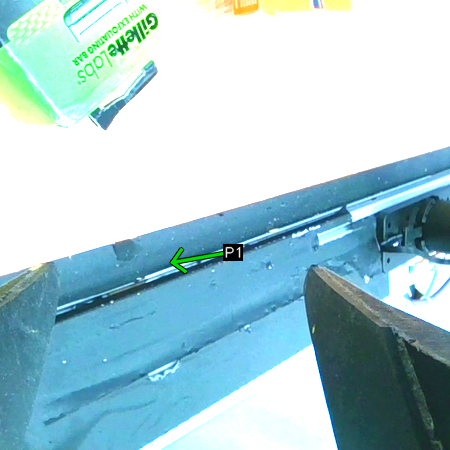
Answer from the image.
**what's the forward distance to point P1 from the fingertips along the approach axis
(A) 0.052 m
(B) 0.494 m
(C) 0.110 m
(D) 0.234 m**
C

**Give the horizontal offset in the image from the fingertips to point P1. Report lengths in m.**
0.009 m to the left.

